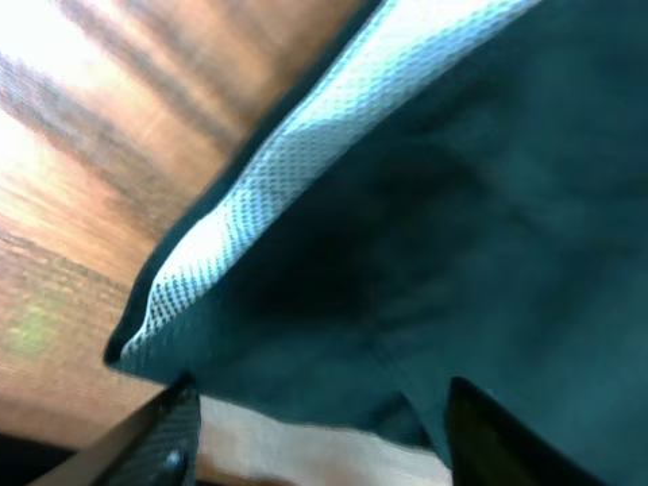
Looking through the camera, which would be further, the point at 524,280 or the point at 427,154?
the point at 524,280

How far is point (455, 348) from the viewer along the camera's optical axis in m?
0.14

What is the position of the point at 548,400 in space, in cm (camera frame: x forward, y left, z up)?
(16.1, -8.3, -5.8)

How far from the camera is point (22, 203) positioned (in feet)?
0.28

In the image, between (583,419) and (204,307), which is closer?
(204,307)

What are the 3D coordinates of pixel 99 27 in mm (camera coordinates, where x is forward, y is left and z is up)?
(68, 35, 34)

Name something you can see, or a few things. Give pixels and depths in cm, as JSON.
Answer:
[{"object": "dark hem", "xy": [193, 354], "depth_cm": 12.2}]

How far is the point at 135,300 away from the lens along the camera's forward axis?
4.22 inches

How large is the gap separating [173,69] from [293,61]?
2.0cm

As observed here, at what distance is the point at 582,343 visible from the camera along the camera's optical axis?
14.6 centimetres

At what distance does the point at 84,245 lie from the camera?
0.312 ft

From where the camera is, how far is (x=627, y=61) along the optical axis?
0.09m

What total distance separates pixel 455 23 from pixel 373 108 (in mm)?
20

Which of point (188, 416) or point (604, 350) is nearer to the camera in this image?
point (188, 416)

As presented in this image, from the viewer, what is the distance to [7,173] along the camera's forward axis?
0.08 meters

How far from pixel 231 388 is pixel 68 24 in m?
0.10

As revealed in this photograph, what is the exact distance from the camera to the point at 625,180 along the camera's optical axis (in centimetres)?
10.7

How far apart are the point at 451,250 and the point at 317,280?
35 millimetres
